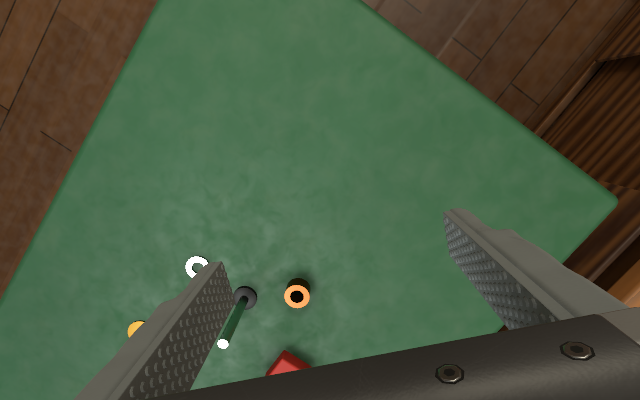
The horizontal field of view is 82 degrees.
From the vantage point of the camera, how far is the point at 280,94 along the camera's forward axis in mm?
584

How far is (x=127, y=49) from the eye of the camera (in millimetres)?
1388

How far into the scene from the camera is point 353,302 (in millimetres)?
665

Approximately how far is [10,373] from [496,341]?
98.2 centimetres

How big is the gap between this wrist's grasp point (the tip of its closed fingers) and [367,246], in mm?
465

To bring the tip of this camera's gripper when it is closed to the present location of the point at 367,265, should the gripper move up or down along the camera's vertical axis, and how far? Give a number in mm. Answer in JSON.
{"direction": "down", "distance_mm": 86}

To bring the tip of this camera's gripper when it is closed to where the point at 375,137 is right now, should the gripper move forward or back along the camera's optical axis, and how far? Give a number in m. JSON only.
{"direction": "forward", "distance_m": 0.411}

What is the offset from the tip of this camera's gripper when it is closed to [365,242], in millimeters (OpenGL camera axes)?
(72, -45, -454)

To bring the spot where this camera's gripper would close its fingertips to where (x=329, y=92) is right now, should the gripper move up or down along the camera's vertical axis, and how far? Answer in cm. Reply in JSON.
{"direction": "up", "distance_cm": 19.9}

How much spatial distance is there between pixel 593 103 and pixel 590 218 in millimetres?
809

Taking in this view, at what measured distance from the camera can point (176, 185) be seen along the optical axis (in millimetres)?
626

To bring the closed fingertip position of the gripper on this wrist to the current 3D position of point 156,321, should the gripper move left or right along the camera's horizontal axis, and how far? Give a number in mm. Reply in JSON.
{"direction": "left", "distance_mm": 67}

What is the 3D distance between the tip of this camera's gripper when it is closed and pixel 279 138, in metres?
0.44

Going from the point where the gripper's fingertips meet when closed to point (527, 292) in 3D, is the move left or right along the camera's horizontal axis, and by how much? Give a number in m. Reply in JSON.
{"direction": "right", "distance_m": 0.048}

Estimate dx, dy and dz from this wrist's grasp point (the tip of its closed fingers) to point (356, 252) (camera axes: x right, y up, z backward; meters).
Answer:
(0.057, -0.063, -0.459)

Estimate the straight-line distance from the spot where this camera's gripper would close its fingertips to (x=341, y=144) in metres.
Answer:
0.43

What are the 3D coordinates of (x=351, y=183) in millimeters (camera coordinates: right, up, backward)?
(53, 28, -613)

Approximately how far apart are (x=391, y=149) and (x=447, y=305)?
301mm

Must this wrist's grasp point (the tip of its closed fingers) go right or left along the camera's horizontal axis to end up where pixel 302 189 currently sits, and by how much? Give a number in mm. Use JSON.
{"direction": "left", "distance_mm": 37}

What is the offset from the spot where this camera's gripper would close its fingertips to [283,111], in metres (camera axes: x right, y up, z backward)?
(-0.066, 0.172, -0.407)
